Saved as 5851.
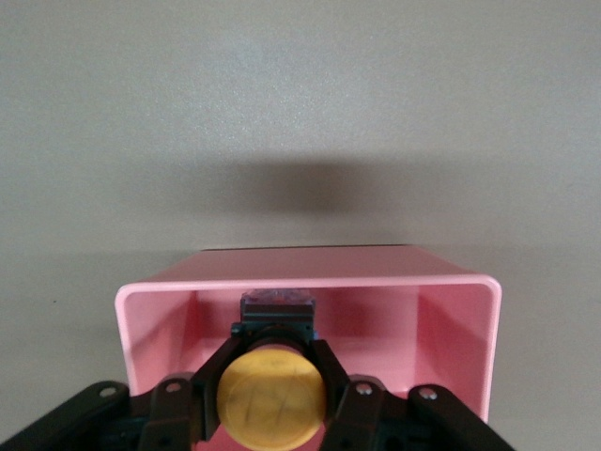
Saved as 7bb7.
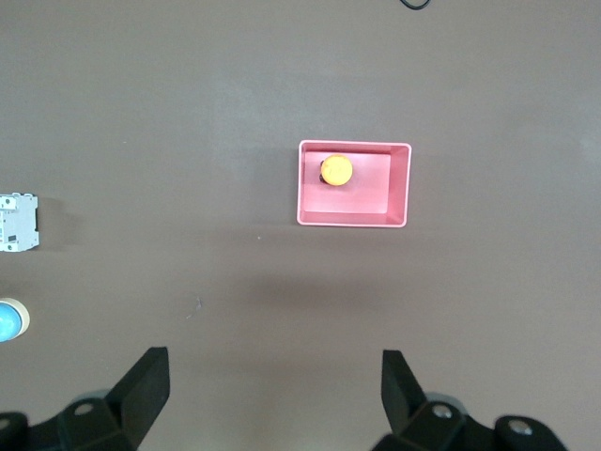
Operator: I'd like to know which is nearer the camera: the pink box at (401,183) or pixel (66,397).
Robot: pink box at (401,183)
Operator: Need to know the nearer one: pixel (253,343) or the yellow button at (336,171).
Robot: yellow button at (336,171)
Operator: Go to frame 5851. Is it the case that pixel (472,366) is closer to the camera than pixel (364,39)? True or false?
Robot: True.
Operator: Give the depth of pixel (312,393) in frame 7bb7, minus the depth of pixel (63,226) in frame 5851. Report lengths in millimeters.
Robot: 391
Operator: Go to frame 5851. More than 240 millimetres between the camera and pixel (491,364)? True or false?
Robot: False.
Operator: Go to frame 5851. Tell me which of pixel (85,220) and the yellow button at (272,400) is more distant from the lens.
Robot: pixel (85,220)
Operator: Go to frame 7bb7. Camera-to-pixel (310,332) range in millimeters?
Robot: 576
